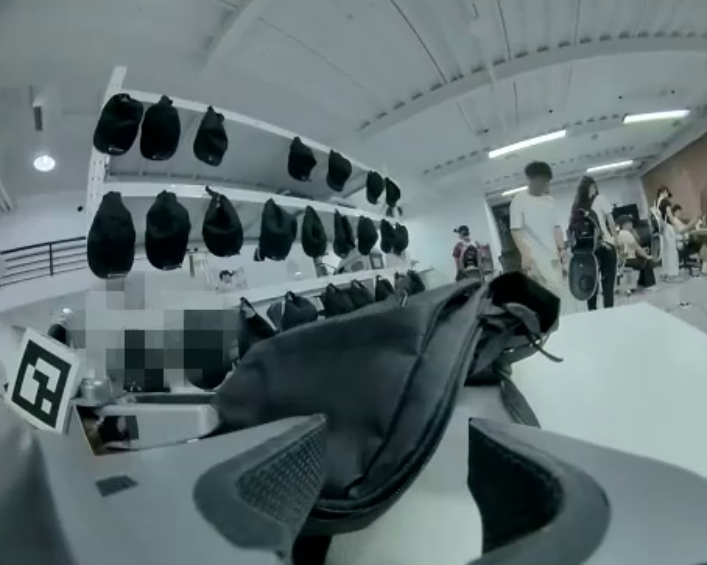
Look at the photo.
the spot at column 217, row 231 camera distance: 2.7 feet
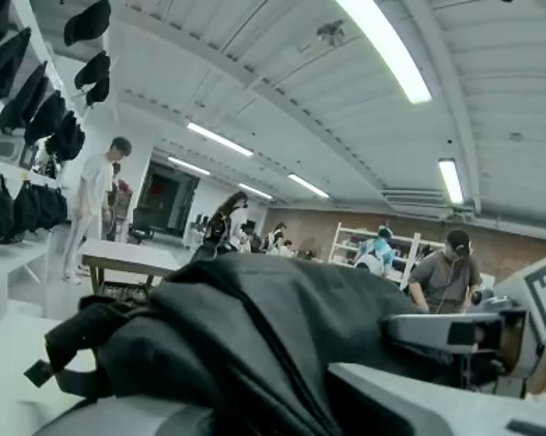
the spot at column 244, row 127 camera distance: 12.8 feet
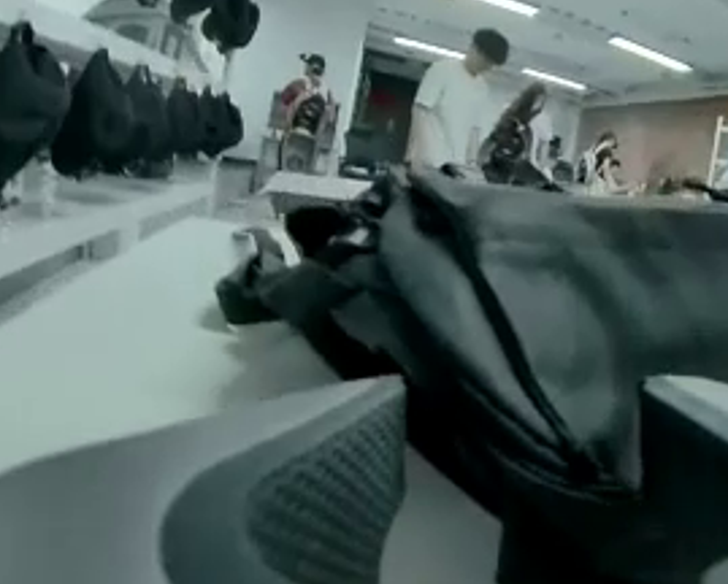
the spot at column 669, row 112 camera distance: 11.6 feet
